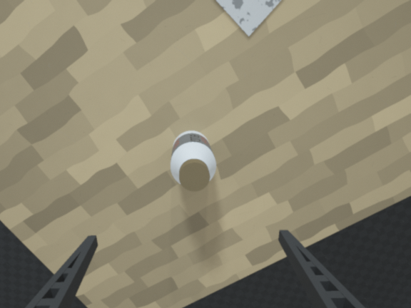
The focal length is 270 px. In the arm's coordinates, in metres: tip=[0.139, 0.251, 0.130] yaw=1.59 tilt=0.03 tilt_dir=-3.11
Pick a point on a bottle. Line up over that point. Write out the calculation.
Bottle: at (193, 161)
Where the gripper would land: (184, 156)
Gap right in the picture ≈ 0.008 m
Gap up in the picture ≈ 0.000 m
Picture right, in the arm's axes = (cos(yaw), sin(yaw)) = (cos(1.59), sin(1.59)) = (-0.019, 1.000)
Picture up, in the arm's axes = (-sin(yaw), cos(yaw)) = (-1.000, -0.019)
Move = gap right · picture right + gap up · picture up = 0.008 · (-0.019, 1.000) + 0.000 · (-1.000, -0.019) = (0.000, 0.008) m
Goal = tip + move = (0.139, 0.251) + (0.000, 0.008) = (0.139, 0.259) m
Distance to move = √(0.000² + 0.008²) = 0.008 m
Lined up to begin with (within 0.02 m)? 0.008 < 0.02, so yes
